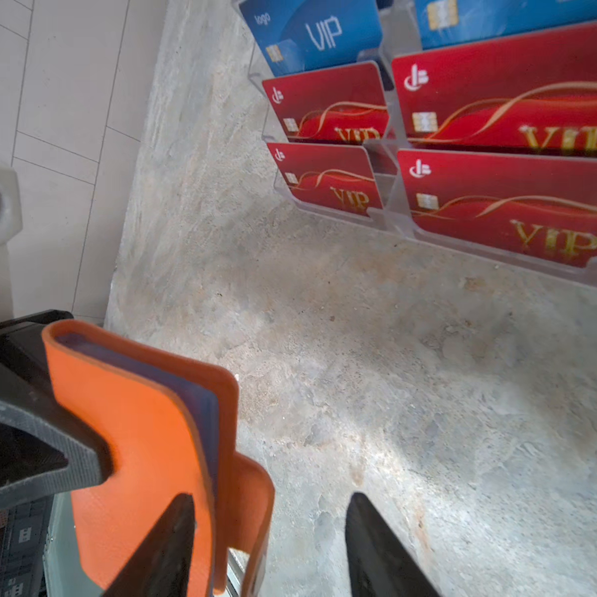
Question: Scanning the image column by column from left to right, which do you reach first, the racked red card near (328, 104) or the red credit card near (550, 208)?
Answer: the racked red card

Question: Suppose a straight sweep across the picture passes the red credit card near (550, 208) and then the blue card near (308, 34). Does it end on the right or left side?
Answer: left

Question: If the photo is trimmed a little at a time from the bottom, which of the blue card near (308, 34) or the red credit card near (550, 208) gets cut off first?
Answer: the red credit card

